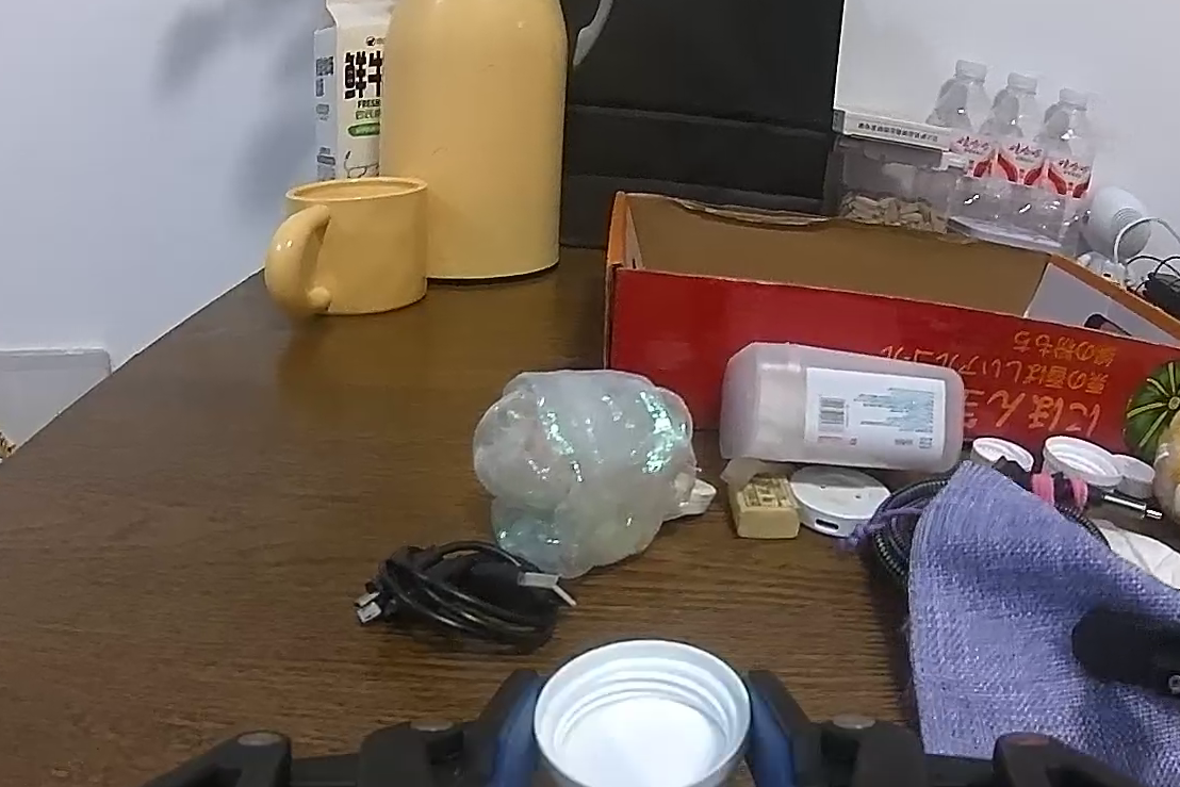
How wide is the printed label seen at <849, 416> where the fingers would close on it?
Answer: 2.9 cm
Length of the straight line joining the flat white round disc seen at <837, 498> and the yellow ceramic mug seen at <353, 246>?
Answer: 33.5 cm
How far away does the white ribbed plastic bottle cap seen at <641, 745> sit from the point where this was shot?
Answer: 13.7 cm
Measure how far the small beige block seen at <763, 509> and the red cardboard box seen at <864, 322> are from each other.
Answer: 10.6 cm
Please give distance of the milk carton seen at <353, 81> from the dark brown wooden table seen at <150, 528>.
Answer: 45.3 cm
